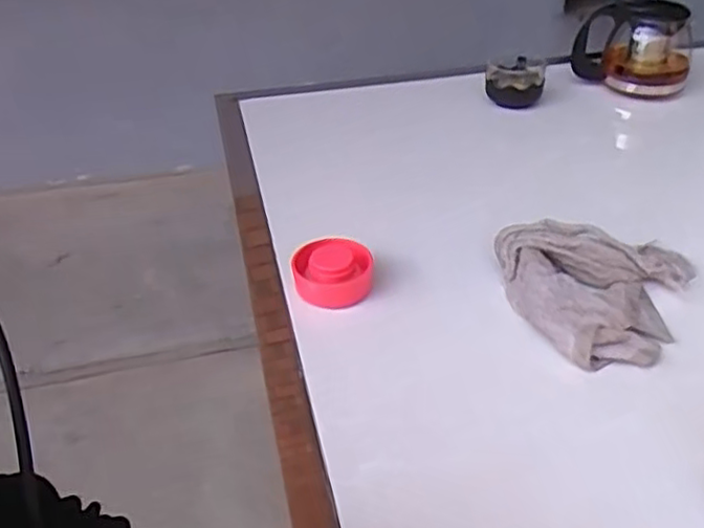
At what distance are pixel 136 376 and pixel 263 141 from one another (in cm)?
54.7

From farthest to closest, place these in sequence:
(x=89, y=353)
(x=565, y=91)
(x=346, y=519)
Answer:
(x=89, y=353)
(x=565, y=91)
(x=346, y=519)

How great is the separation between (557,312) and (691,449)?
13.7 centimetres

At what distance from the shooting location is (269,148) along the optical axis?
42.43 inches

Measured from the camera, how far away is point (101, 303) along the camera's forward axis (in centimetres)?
154.7

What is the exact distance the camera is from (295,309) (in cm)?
61.9

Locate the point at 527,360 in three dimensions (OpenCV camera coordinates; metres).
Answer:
(0.138, 0.076, 0.548)

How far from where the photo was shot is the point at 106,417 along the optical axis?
1275mm

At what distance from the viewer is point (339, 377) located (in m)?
0.54

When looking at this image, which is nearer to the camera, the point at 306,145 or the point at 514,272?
the point at 514,272

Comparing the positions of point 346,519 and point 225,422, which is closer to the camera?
point 346,519

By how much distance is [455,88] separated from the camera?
40.48 inches

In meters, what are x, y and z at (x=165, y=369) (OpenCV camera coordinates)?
(-0.358, 0.202, 1.338)

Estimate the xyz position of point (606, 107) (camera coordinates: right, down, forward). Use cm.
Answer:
(35.5, -21.9, 97.7)

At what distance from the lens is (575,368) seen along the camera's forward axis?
0.53 m

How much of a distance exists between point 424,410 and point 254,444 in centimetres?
73.7

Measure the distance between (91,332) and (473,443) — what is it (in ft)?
3.60

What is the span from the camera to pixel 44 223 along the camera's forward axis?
174.1cm

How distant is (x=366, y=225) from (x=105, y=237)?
2.657ft

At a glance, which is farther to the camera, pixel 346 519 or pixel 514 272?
pixel 514 272

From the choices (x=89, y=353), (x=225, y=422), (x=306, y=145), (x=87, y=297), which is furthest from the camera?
(x=87, y=297)

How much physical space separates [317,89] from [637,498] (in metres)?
0.77

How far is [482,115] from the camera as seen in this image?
3.315 feet
